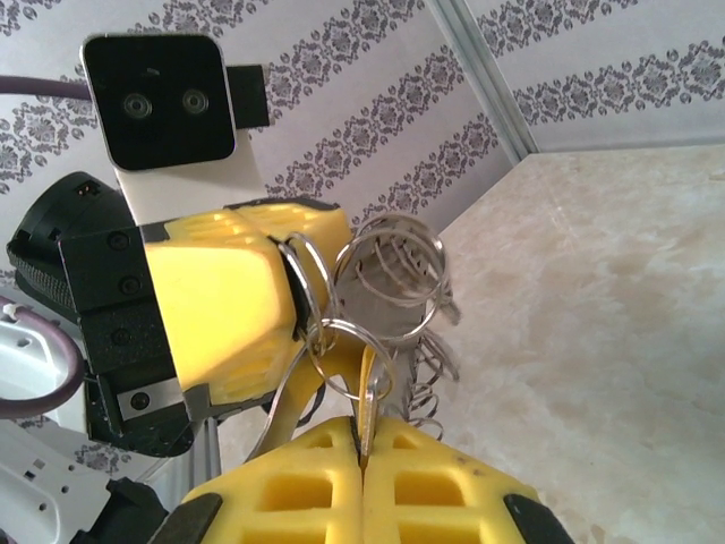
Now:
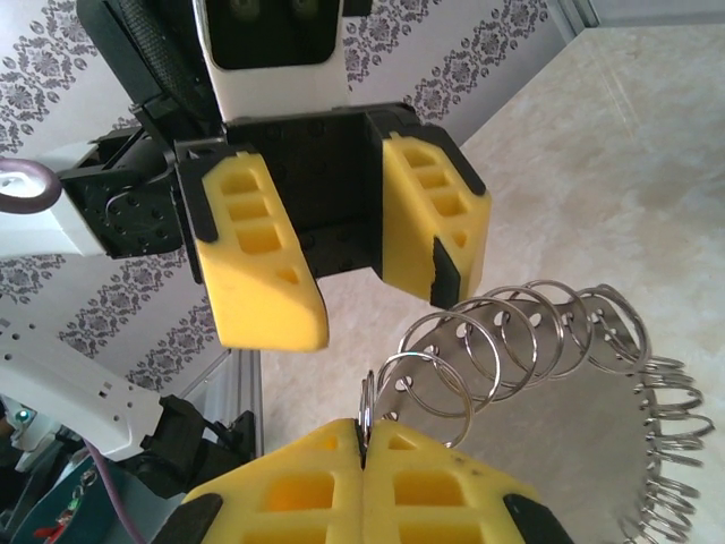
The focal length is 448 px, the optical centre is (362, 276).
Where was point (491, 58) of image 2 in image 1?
[453, 171]
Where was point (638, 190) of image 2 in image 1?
[608, 262]
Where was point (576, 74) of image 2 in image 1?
[529, 184]
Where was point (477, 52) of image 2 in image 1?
[442, 165]
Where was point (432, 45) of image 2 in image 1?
[404, 155]
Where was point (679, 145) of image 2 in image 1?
[633, 227]
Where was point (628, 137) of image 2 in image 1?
[587, 225]
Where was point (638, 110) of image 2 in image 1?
[591, 206]
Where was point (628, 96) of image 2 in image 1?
[579, 197]
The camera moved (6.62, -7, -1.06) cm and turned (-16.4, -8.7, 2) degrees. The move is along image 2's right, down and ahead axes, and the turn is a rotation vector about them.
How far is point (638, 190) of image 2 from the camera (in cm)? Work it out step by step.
Same point in image 1: (608, 262)
Lens distortion: small
Without the rotation = (608, 262) rotated by (16.4, 8.7, -2) degrees = (721, 108)
Parallax in x = 721 - 638 = 83 px
Pixels from centre = 721 - 362 = 359 px
Depth = (focal length · move right - pixels from centre · move ahead) / parallax = (448 · 6.62 - 359 · (-1.06)) / 83 = (2965.76 - (-380.54)) / 83 = 3346.3 / 83 = 40.3 cm
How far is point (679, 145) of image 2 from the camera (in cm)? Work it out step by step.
Same point in image 1: (633, 227)
Lens distortion: small
Without the rotation = (633, 227) rotated by (16.4, 8.7, -2) degrees = (762, 61)
Parallax in y = 61 - 145 = -84 px
Pixels from centre = 61 - 276 = -215 px
Depth = (focal length · move down - pixels from centre · move ahead) / parallax = (448 · (-7) - (-215) · (-1.06)) / (-84) = (-3136 - 227.9) / (-84) = -3363.9 / (-84) = 40.0 cm
